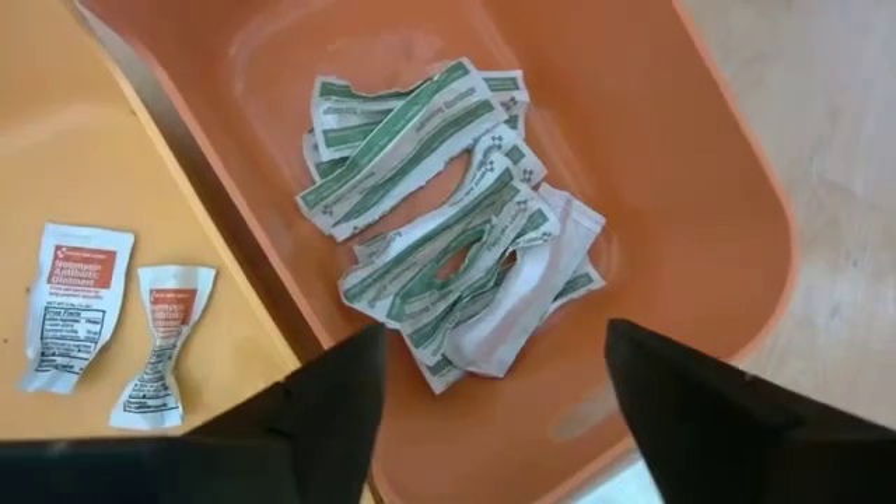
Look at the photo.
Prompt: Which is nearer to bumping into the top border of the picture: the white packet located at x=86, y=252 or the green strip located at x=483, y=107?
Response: the green strip

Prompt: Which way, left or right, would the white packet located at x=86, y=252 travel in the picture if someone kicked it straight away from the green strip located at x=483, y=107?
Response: left

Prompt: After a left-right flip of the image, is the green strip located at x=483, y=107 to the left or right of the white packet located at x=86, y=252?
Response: left

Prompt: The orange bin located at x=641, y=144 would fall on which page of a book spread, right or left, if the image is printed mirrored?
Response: left

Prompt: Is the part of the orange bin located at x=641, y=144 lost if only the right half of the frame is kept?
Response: no

